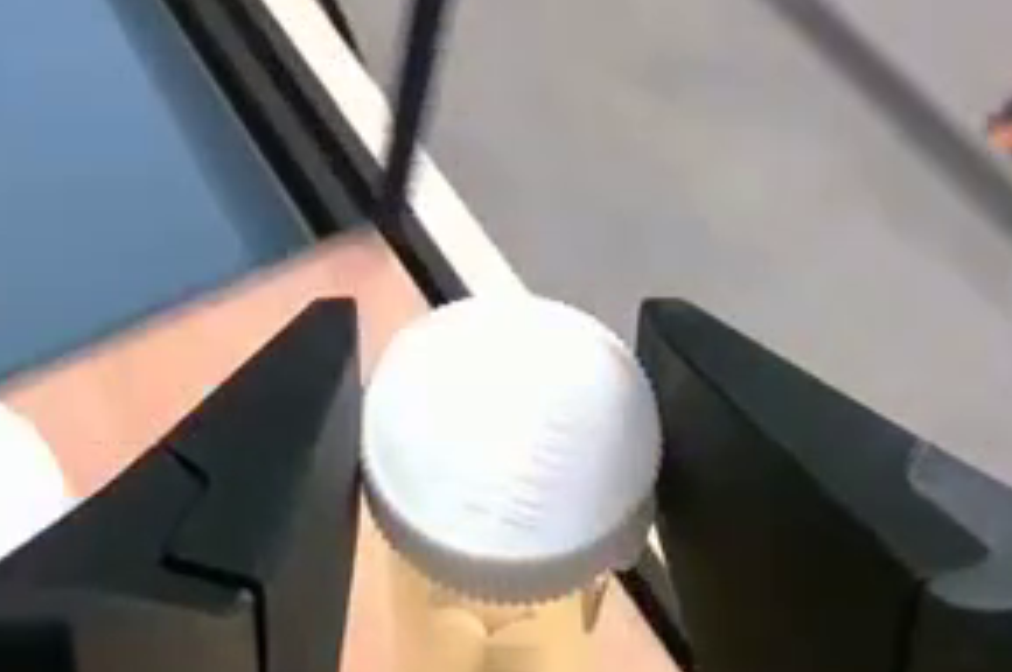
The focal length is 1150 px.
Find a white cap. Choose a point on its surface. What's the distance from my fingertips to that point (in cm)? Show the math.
Where the fingertips would meet: at (532, 362), depth ≈ 10.9 cm
White cap: at (509, 400), depth ≈ 9.7 cm
Ahead = object depth - fingertip depth = 9.7 - 10.9 = -1.2 cm
Right of the fingertips ≈ -0.3 cm
Down from the fingertips ≈ 0.1 cm
Total distance = sqrt(ahead^2 + right^2 + down^2) = sqrt((-1.2)^2 + (-0.3)^2 + 0.1^2) = 1.2 cm
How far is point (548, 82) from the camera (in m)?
1.523
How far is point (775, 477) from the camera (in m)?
0.077
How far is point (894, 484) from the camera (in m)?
0.070
